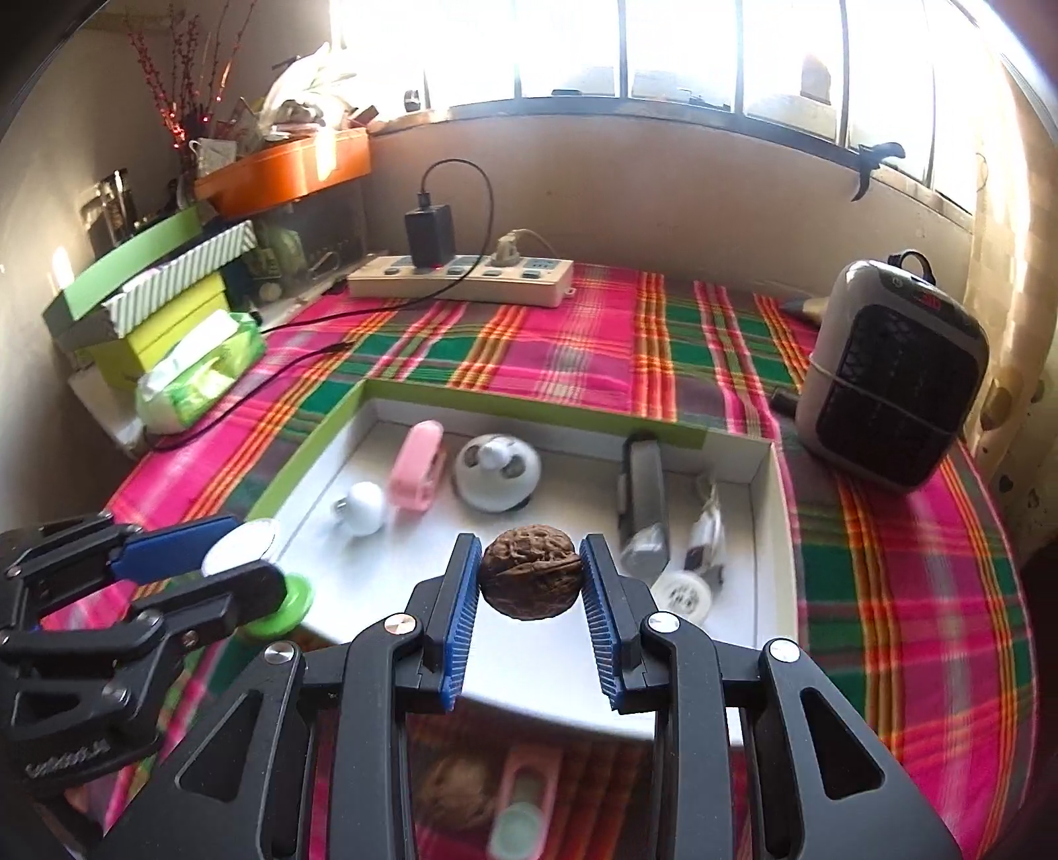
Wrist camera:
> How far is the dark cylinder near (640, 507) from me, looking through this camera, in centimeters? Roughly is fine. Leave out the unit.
17
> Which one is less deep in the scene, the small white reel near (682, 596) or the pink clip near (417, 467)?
small white reel
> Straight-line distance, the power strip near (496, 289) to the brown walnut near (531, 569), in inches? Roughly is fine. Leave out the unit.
13
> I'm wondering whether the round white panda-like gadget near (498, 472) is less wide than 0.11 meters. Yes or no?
yes
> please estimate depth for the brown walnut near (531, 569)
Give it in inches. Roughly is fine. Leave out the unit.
4
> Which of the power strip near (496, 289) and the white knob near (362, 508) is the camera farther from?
power strip
